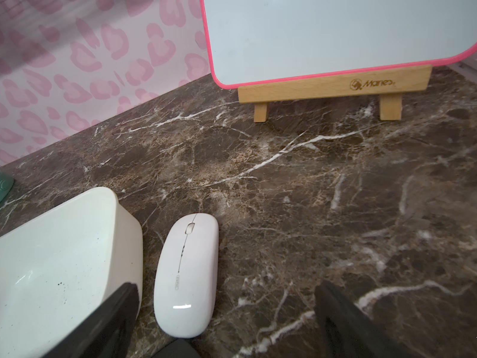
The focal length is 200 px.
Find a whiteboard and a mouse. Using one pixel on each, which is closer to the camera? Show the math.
Whiteboard: at (272, 40), depth ≈ 24.1 cm
Mouse: at (186, 272), depth ≈ 18.1 cm
Comparison: 18.1 < 24.1
Answer: mouse
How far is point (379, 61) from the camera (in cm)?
20.4
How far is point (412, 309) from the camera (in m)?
0.141
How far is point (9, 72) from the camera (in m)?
0.477
